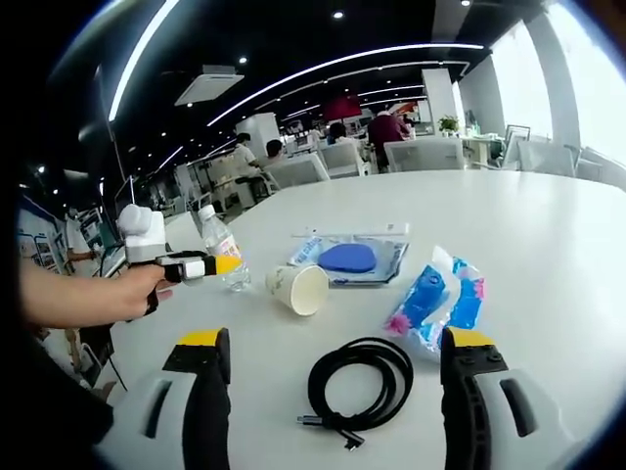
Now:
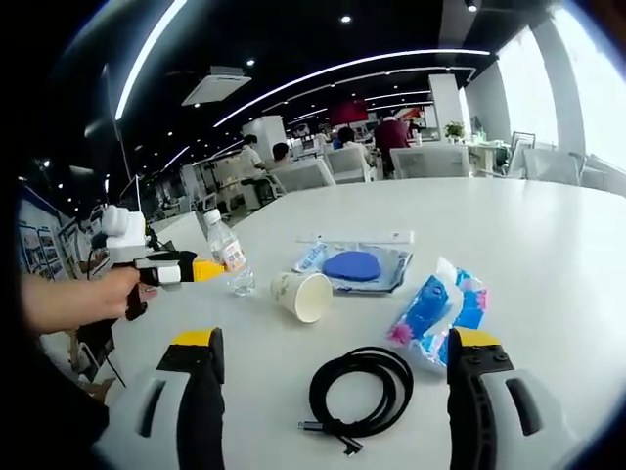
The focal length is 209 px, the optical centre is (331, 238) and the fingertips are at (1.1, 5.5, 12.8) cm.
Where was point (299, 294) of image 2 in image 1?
[295, 287]
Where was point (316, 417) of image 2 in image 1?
[315, 411]
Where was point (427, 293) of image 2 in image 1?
[424, 283]
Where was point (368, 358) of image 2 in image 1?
[366, 349]
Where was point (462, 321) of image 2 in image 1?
[460, 310]
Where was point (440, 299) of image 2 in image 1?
[437, 288]
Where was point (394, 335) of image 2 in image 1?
[392, 325]
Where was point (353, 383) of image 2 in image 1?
[352, 375]
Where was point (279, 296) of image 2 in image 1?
[274, 290]
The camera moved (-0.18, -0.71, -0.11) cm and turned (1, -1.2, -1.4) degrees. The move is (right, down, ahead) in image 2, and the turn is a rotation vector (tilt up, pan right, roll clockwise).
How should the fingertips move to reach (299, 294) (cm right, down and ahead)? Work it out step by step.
Match in image 1: (295, 287)
Lens distortion: small
With the camera's turn undone = (295, 287) rotated by (-1, 1.2, 1.4) degrees = (298, 290)
Shift in y = 290 - 294 = -4 px, too small to triangulate
Depth ~ 27.5 cm
Right of the camera ~ -4.3 cm
Down from the camera ~ 7.5 cm
From the fingertips = (right, down, depth) - fingertips = (-4.3, 7.5, 27.5) - (1.1, 5.5, 12.8) = (-5.4, 2.0, 14.7) cm
Between the fingers? no
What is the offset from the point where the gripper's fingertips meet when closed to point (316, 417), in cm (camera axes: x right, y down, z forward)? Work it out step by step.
Match in image 1: (315, 411)
Lens distortion: too large to triangulate
Depth ~ 15.8 cm
Right of the camera ~ -1.6 cm
Down from the camera ~ 18.8 cm
From the fingertips = (right, down, depth) - fingertips = (-1.6, 18.8, 15.8) - (1.1, 5.5, 12.8) = (-2.7, 13.3, 3.0) cm
Between the fingers? no
